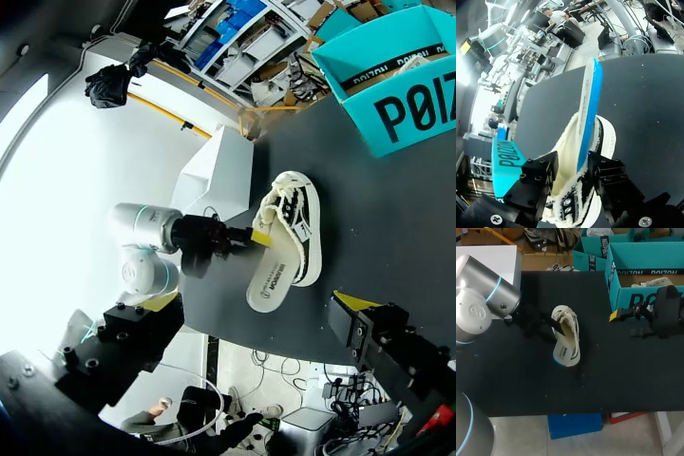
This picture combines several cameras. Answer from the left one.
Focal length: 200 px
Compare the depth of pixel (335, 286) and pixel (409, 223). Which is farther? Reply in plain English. Pixel (335, 286) is further.
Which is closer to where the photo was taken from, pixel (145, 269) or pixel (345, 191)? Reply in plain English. Pixel (345, 191) sits closer.
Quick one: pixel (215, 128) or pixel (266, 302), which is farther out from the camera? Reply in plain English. The farther one is pixel (215, 128).
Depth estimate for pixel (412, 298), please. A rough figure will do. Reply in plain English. Its depth is about 18 cm.
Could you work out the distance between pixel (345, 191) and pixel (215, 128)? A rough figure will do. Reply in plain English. I'd say 229 cm.
